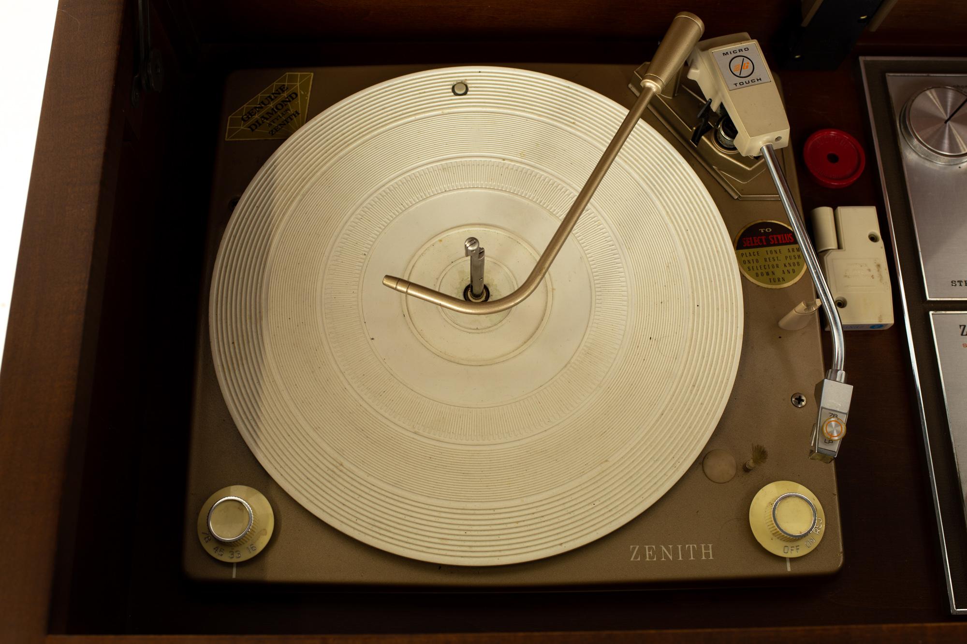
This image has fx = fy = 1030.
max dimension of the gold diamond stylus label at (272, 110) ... 58 mm.
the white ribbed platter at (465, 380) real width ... 269 mm.
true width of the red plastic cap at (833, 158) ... 37 mm.
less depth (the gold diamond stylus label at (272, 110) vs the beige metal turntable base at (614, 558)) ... The beige metal turntable base.
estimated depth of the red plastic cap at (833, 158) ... 594 mm.
